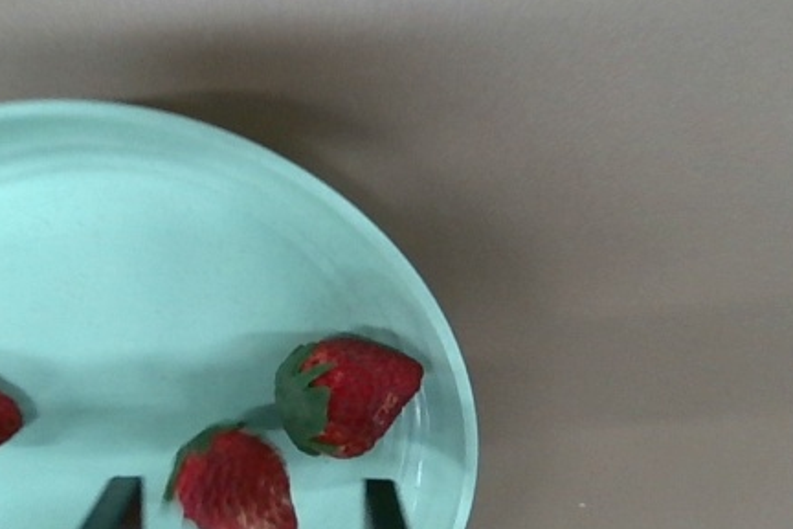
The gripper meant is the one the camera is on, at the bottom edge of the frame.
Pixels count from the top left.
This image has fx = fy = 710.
<question>Specify the displacement of the fingertips to the pale mint-green plate @ (125,241), resolved along the gripper's left-right, up-down and forward-back axes. In m, please. Just the number. Use signs: + is right and up and forward.</question>
<answer>-0.034, +0.062, +0.027</answer>
